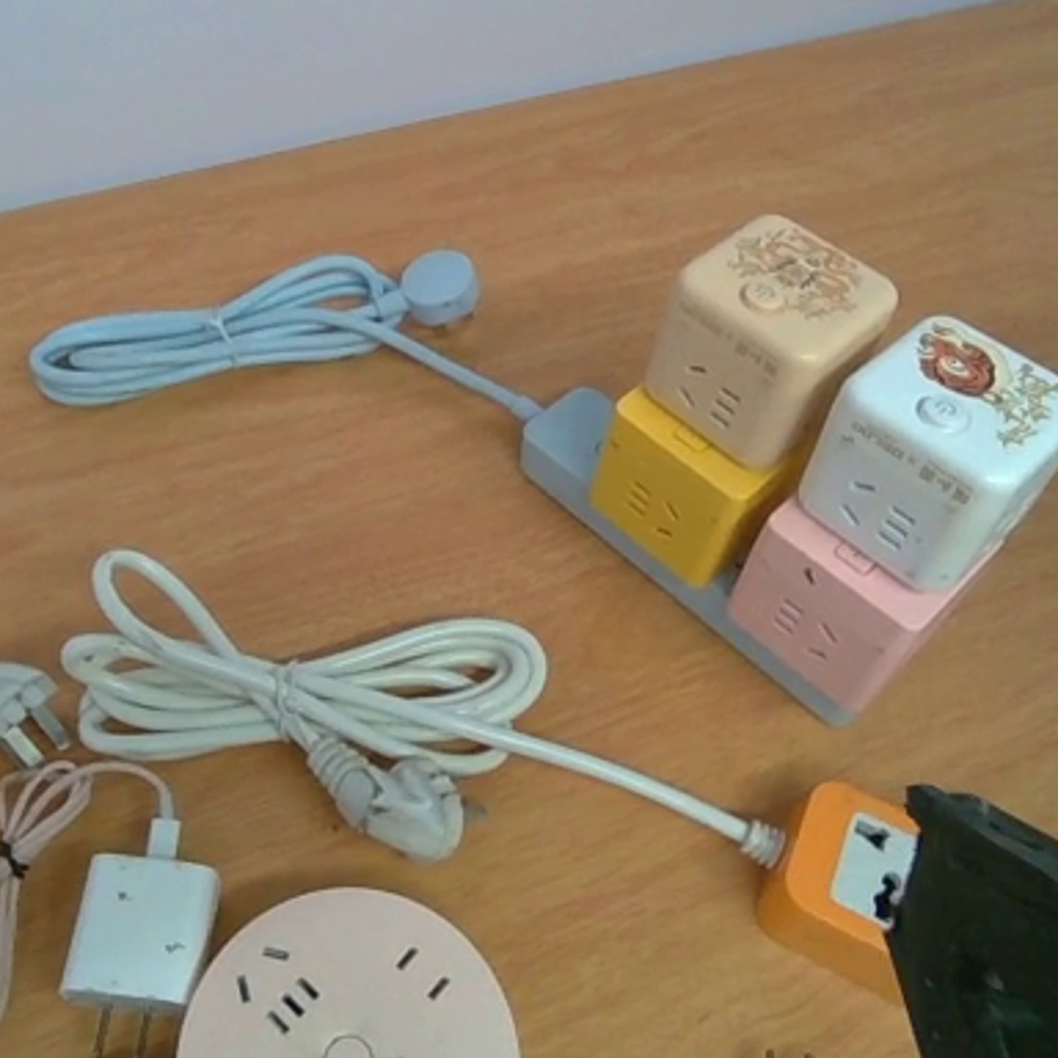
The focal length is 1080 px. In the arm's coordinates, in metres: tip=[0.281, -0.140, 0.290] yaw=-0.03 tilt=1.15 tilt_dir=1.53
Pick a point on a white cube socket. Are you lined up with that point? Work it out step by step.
White cube socket: pixel (949, 433)
Spot straight below the gripper: below the image
Gap right in the image ≈ 0.167 m
Gap up in the image ≈ 0.174 m
Image right, in the arm's axes = (cos(yaw), sin(yaw)) = (cos(-0.03), sin(-0.03)) = (1.000, -0.030)
Image up, in the arm's axes = (-sin(yaw), cos(yaw)) = (0.030, 1.000)
Move = gap right × image right + gap up × image up = 0.167 × (1.000, -0.030) + 0.174 × (0.030, 1.000) = (0.172, 0.169) m
Target = tip + move = (0.281, -0.140) + (0.172, 0.169) = (0.453, 0.029) m
Distance to move = √(0.172² + 0.169²) = 0.241 m
Lined up (within 0.02 m)? 0.241 ≥ 0.02, so no
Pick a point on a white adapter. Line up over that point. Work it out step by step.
White adapter: pixel (348, 1015)
Spot straight below the gripper: below the image
Gap right in the image ≈ -0.002 m
Gap up in the image ≈ 0.046 m
Image right, in the arm's axes = (cos(yaw), sin(yaw)) = (cos(-0.03), sin(-0.03)) = (1.000, -0.030)
Image up, in the arm's axes = (-sin(yaw), cos(yaw)) = (0.030, 1.000)
Move = gap right × image right + gap up × image up = -0.002 × (1.000, -0.030) + 0.046 × (0.030, 1.000) = (-0.001, 0.046) m
Target = tip + move = (0.281, -0.140) + (-0.001, 0.046) = (0.280, -0.094) m
Distance to move = √((-0.001)² + 0.046²) = 0.046 m
Lined up before moving (within 0.02 m)? 0.046 ≥ 0.02, so no
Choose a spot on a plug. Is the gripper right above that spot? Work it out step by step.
Plug: pixel (141, 943)
Spot straight below the gripper: below the image
Gap right in the image ≈ -0.067 m
Gap up in the image ≈ 0.065 m
Image right, in the arm's axes = (cos(yaw), sin(yaw)) = (cos(-0.03), sin(-0.03)) = (1.000, -0.030)
Image up, in the arm's axes = (-sin(yaw), cos(yaw)) = (0.030, 1.000)
Move = gap right × image right + gap up × image up = -0.067 × (1.000, -0.030) + 0.065 × (0.030, 1.000) = (-0.065, 0.067) m
Target = tip + move = (0.281, -0.140) + (-0.065, 0.067) = (0.216, -0.073) m
Distance to move = √((-0.065)² + 0.067²) = 0.093 m
Lined up (within 0.02 m)? 0.093 ≥ 0.02, so no
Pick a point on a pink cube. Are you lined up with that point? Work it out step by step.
Pink cube: pixel (808, 599)
Spot straight below the gripper: below the image
Gap right in the image ≈ 0.151 m
Gap up in the image ≈ 0.169 m
Image right, in the arm's axes = (cos(yaw), sin(yaw)) = (cos(-0.03), sin(-0.03)) = (1.000, -0.030)
Image up, in the arm's axes = (-sin(yaw), cos(yaw)) = (0.030, 1.000)
Move = gap right × image right + gap up × image up = 0.151 × (1.000, -0.030) + 0.169 × (0.030, 1.000) = (0.156, 0.164) m
Target = tip + move = (0.281, -0.140) + (0.156, 0.164) = (0.437, 0.024) m
Distance to move = √(0.156² + 0.164²) = 0.226 m
Lined up (within 0.02 m)? 0.226 ≥ 0.02, so no
